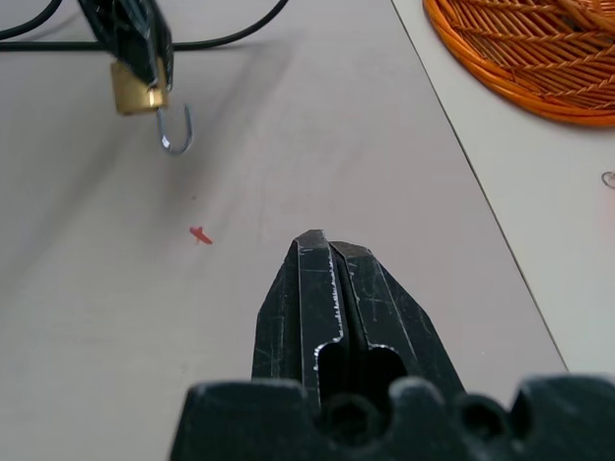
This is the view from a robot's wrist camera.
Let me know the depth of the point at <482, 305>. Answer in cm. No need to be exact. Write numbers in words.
Twenty-six centimetres
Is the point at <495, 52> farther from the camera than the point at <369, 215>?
Yes
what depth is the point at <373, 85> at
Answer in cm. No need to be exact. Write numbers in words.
Thirty-three centimetres
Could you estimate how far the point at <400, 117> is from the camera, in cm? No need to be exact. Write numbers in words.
Thirty-two centimetres
